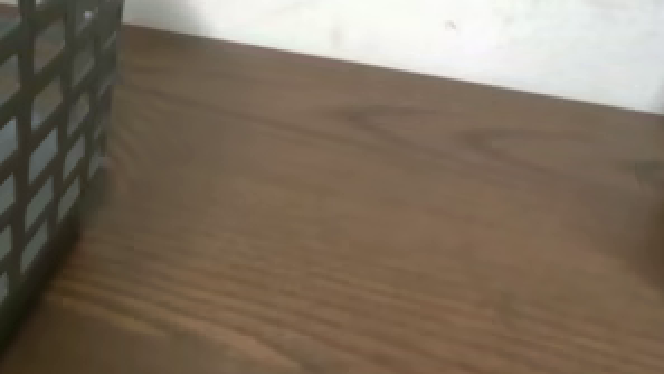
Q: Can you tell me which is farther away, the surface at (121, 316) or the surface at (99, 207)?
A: the surface at (99, 207)
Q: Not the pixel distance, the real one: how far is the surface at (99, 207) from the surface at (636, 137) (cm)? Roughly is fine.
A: 39 centimetres
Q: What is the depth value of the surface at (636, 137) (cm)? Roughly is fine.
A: 57 centimetres
